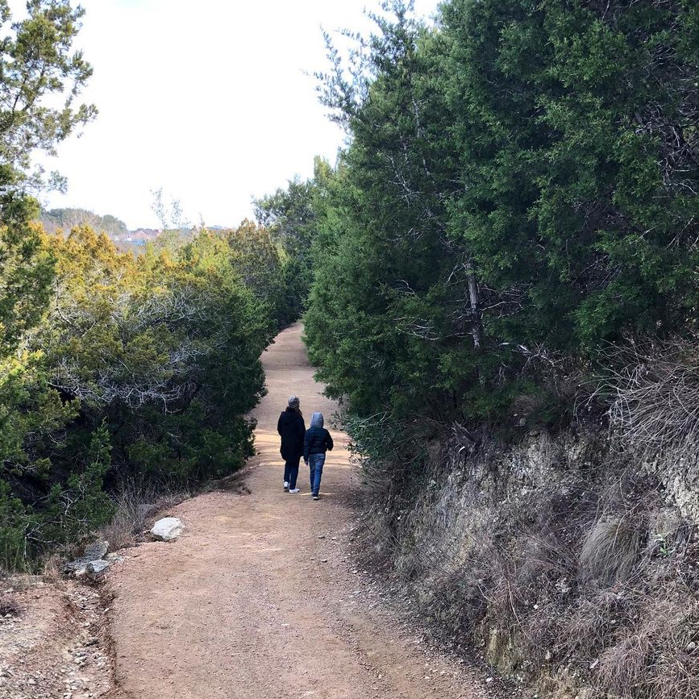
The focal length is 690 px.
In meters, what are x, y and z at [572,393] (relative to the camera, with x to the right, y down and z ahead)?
(2.18, 0.43, 6.91)

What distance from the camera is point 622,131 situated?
5622 millimetres

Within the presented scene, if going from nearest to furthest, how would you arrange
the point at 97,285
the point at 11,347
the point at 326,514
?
1. the point at 11,347
2. the point at 326,514
3. the point at 97,285

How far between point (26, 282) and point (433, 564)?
571 cm

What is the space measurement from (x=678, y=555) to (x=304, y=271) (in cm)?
3138

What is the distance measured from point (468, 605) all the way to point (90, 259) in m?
15.3

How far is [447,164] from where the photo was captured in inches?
315

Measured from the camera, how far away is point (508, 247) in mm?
6941

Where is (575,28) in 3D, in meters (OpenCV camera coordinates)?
(1.94, -2.77, 6.09)

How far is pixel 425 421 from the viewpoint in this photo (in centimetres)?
914

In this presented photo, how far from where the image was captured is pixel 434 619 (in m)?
6.95

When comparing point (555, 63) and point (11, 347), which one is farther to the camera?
point (11, 347)

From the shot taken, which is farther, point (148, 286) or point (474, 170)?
point (148, 286)

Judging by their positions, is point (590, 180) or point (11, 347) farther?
point (11, 347)

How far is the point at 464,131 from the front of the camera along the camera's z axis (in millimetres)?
7405

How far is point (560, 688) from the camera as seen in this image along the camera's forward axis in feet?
17.0

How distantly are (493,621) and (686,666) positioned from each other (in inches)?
78.4

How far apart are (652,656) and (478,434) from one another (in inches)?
153

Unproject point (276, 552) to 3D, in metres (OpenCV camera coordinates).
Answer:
(-1.00, 2.80, 9.48)

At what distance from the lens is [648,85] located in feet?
19.0

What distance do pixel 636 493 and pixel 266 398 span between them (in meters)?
20.6

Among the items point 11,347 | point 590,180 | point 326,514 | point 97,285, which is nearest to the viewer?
point 590,180

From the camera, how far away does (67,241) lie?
20.0m
